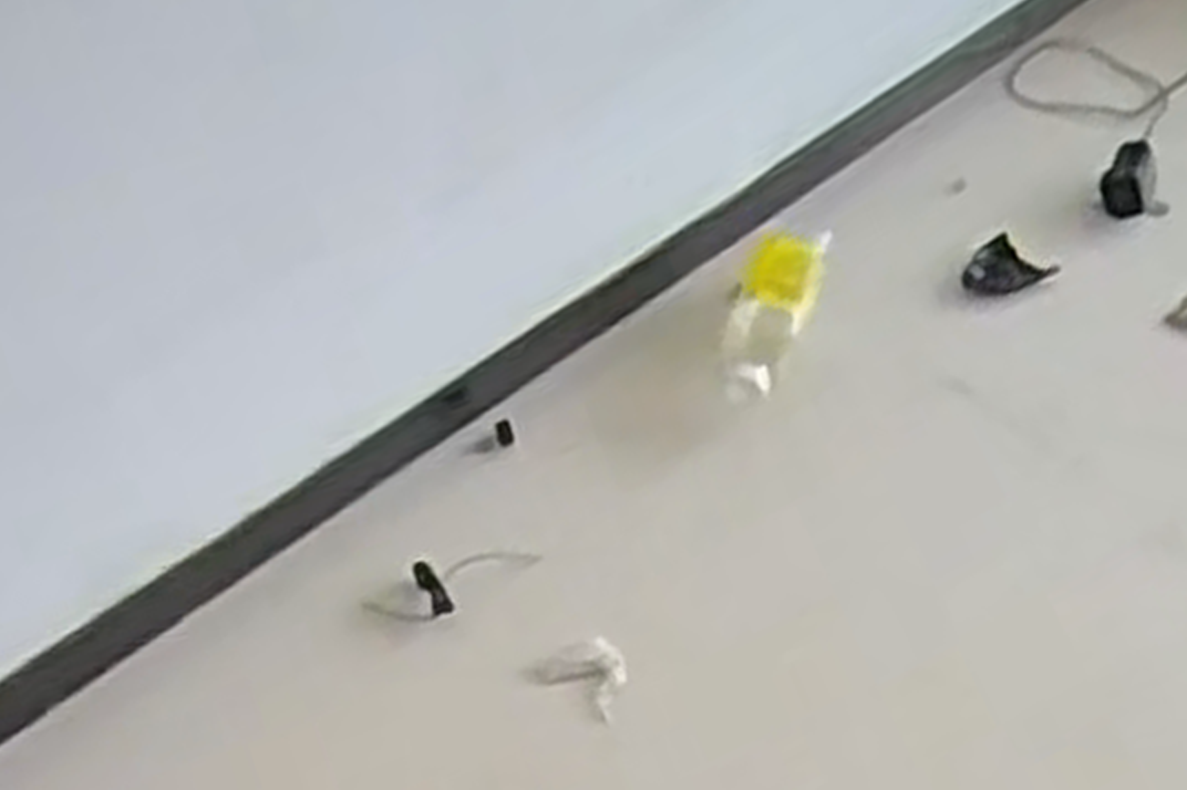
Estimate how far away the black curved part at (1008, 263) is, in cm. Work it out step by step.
Edge pixels: (975, 249), (1037, 289)
True size ≈ 5.8 cm
Apparent size = √((1037 - 975)² + (289 - 249)²) = 74 px
Focal length ≈ 1780 px
Distance = focal length · true size / apparent size = 1780 · 5.8 / 74 = 139.5 cm
